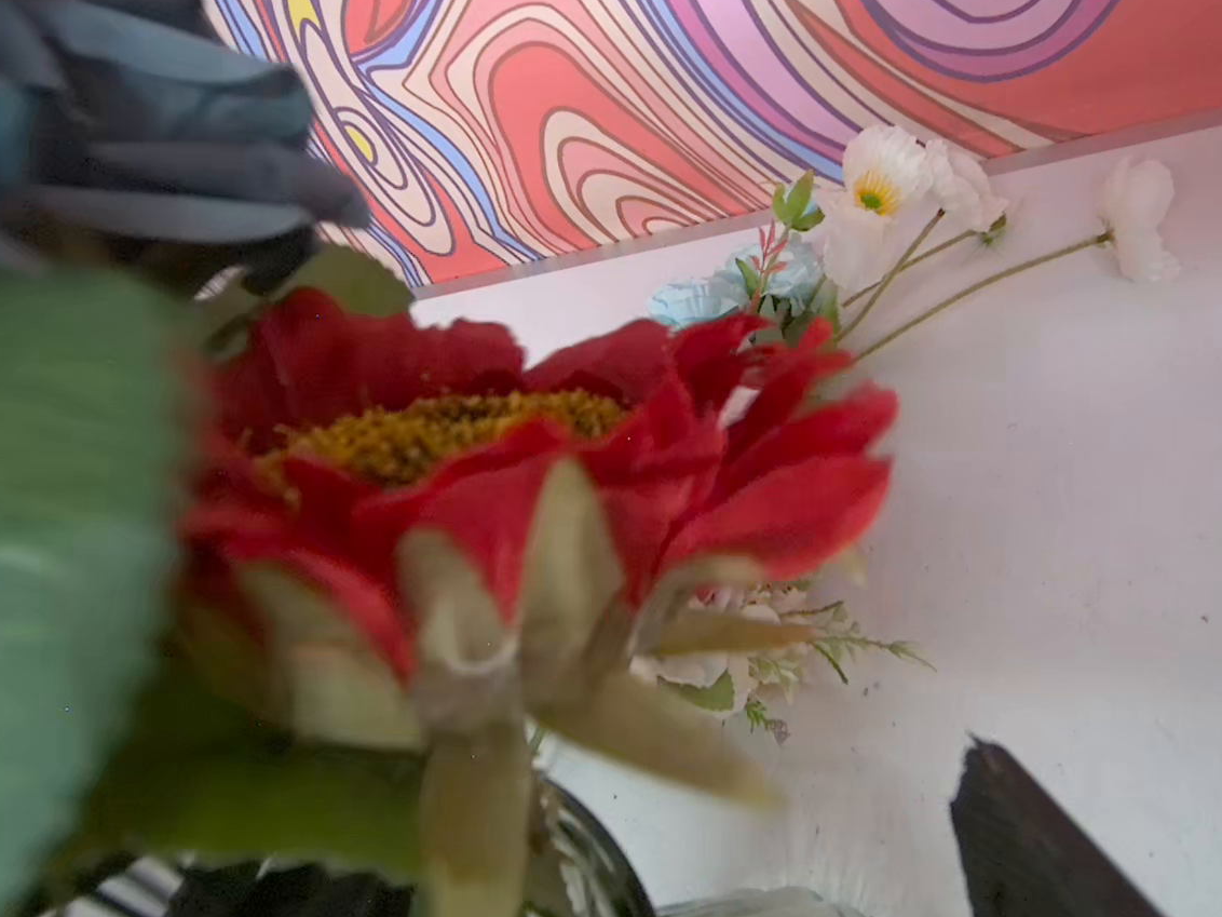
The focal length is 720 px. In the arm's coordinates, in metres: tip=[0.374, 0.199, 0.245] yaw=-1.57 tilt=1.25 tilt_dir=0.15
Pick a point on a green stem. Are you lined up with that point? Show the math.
Green stem: at (1100, 241)
Spot straight below the gripper: (680, 785)
Error right in the image ≈ 0.144 m
Error up in the image ≈ 0.269 m
Image right, in the arm's axes = (cos(yaw), sin(yaw)) = (cos(-1.57), sin(-1.57)) = (0.001, -1.000)
Image up, in the arm's axes = (-sin(yaw), cos(yaw)) = (1.000, 0.001)
Move = error right · image right + error up · image up = 0.144 · (0.001, -1.000) + 0.269 · (1.000, 0.001) = (0.269, -0.144) m
Goal = tip + move = (0.374, 0.199) + (0.269, -0.144) = (0.643, 0.055) m
Length of the move = √(0.269² + (-0.144)²) = 0.305 m
Lined up (within 0.02 m)? 0.305 ≥ 0.02, so no
